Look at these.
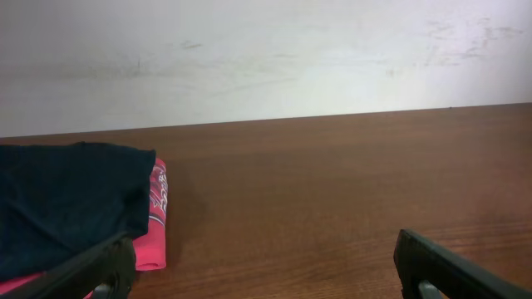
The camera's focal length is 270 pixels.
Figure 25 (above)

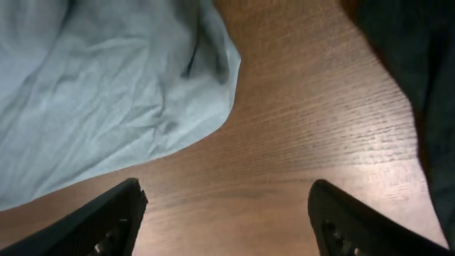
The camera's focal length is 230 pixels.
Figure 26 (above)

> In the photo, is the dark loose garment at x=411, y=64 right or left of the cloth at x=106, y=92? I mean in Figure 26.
right
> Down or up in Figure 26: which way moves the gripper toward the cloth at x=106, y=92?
up
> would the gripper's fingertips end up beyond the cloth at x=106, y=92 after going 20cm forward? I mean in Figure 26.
yes
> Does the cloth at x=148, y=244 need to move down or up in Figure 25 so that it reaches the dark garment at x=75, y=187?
up
